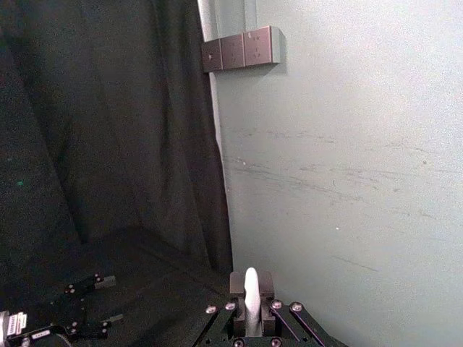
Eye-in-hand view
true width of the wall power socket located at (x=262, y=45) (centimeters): 8.7
